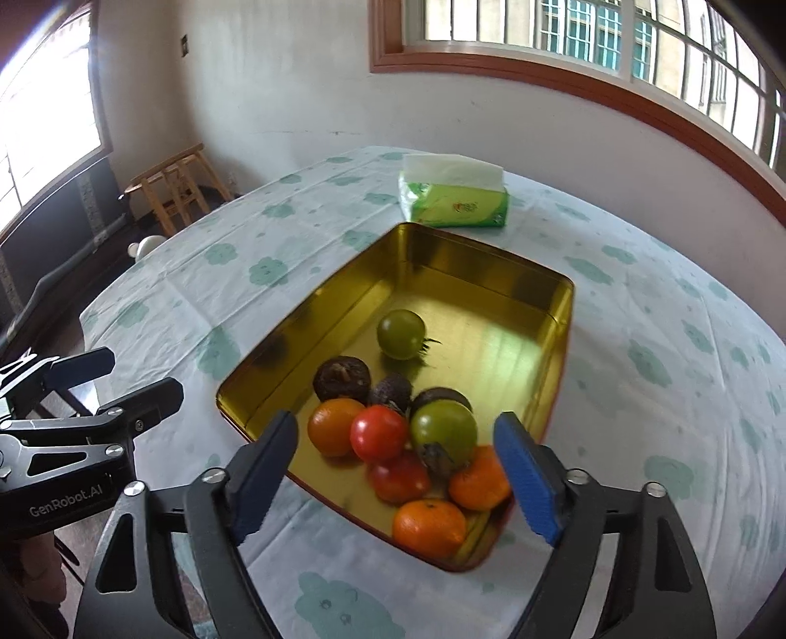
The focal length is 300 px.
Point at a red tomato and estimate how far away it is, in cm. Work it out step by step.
Position in the image: (380, 431)
Endpoints: (352, 423), (403, 447)
Apparent size = sqrt((403 - 352)^2 + (447 - 423)^2) = 56 px
Physical size ≈ 3.0 cm
Depth = focal length * physical size / apparent size = 300 * 3.0 / 56 = 16.1 cm
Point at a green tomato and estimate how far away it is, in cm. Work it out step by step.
Position in the image: (443, 426)
Endpoints: (417, 452), (474, 418)
Apparent size = sqrt((474 - 417)^2 + (452 - 418)^2) = 66 px
Physical size ≈ 3.4 cm
Depth = focal length * physical size / apparent size = 300 * 3.4 / 66 = 15.5 cm
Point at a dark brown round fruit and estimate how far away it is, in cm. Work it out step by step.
Position in the image: (342, 376)
Endpoints: (314, 377), (370, 381)
Apparent size = sqrt((370 - 314)^2 + (381 - 377)^2) = 56 px
Physical size ≈ 3.8 cm
Depth = focal length * physical size / apparent size = 300 * 3.8 / 56 = 20.4 cm
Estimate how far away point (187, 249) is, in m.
0.368
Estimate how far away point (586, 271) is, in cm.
31.6
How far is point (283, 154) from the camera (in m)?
1.247
